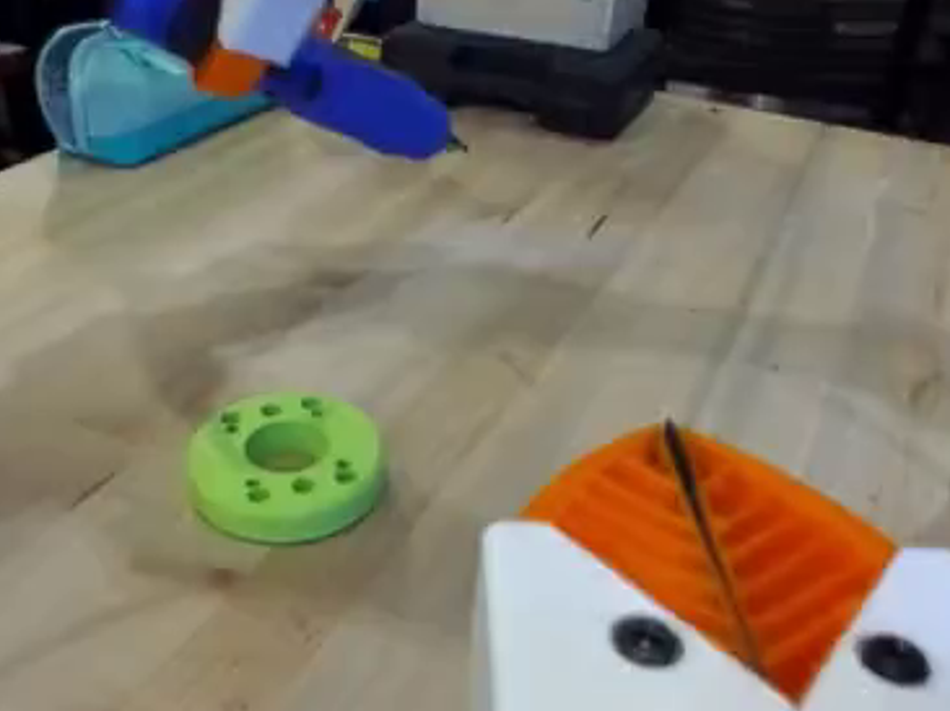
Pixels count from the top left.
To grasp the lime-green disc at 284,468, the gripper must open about 84mm.
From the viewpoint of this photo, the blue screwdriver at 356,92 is 485mm away.
